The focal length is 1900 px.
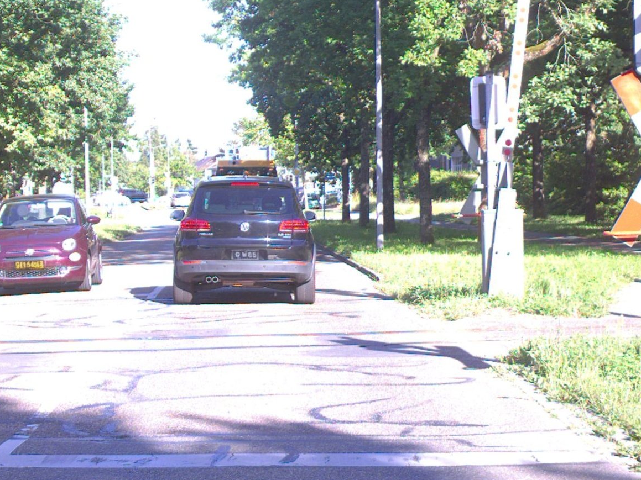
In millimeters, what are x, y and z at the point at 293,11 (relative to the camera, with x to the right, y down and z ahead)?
(-621, -5371, 44690)

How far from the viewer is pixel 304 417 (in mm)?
12371

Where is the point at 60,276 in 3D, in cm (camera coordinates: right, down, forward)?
(-390, 54, 2848)

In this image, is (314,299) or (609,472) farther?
(314,299)

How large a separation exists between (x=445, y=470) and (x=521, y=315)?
35.2 ft

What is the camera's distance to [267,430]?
461 inches

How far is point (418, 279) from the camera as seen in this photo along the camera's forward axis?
29.1m

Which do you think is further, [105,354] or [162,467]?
[105,354]

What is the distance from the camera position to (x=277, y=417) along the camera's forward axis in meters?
12.4

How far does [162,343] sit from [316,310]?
467cm

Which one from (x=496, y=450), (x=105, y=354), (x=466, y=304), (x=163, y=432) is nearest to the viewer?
(x=496, y=450)

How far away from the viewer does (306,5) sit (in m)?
44.7

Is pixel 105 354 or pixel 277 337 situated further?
pixel 277 337

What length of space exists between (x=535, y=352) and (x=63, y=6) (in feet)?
69.9

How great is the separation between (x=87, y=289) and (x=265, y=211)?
595 cm

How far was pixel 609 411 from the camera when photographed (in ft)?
39.7

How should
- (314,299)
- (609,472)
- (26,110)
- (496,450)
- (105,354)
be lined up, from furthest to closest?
(26,110) → (314,299) → (105,354) → (496,450) → (609,472)

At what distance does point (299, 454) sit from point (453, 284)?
1595cm

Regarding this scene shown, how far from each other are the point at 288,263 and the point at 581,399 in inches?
417

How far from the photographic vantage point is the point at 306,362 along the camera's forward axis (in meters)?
16.0

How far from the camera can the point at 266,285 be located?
78.5 feet

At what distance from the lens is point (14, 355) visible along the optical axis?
1725 centimetres

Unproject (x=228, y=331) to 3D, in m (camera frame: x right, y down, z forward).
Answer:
(-0.95, 0.94, 19.63)
